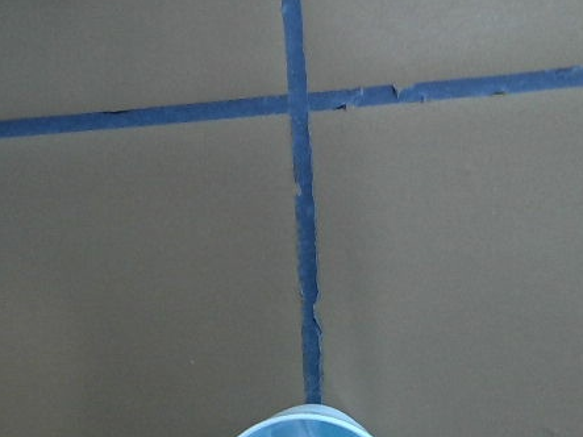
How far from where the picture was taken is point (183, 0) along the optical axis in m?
0.323

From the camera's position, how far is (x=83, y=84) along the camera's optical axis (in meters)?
0.321

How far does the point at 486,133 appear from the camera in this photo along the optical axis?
0.304 meters

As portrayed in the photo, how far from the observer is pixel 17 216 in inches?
12.36

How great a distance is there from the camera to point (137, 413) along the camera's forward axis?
297 millimetres

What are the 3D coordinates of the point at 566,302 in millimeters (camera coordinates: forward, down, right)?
(293, 39, 128)

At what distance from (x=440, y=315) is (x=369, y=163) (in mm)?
81

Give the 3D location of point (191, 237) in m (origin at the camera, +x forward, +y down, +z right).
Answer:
(0.307, 0.010, -0.051)

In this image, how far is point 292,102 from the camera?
0.312 meters

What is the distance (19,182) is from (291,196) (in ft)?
0.478

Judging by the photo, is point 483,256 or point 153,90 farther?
point 153,90

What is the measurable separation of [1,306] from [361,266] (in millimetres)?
186

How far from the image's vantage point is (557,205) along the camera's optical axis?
0.298 meters

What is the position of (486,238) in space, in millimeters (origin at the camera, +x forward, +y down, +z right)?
(298, 10, 93)

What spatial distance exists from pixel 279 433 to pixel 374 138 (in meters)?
0.151

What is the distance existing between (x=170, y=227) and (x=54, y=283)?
6.8 cm

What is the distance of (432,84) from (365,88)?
0.033 meters

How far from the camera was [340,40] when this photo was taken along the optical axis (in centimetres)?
31.5

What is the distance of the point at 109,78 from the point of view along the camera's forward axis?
320 millimetres

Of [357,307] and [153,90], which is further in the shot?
[153,90]
